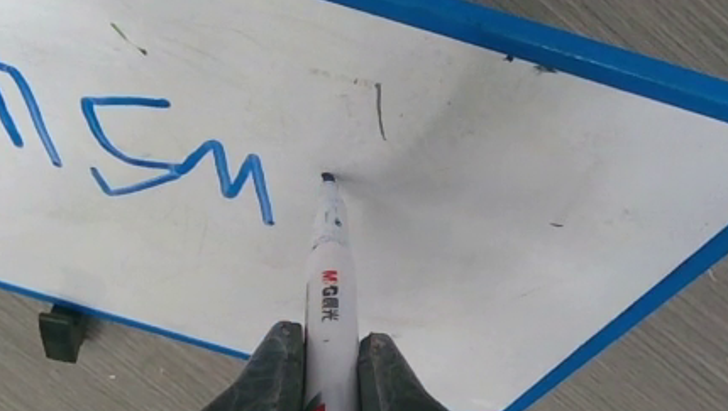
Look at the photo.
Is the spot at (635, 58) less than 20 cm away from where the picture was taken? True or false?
True
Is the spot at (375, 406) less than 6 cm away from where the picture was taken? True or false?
False
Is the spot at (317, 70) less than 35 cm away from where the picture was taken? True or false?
True
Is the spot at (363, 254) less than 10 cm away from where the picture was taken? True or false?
False
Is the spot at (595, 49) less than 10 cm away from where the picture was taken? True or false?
False
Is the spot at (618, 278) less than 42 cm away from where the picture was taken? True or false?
True
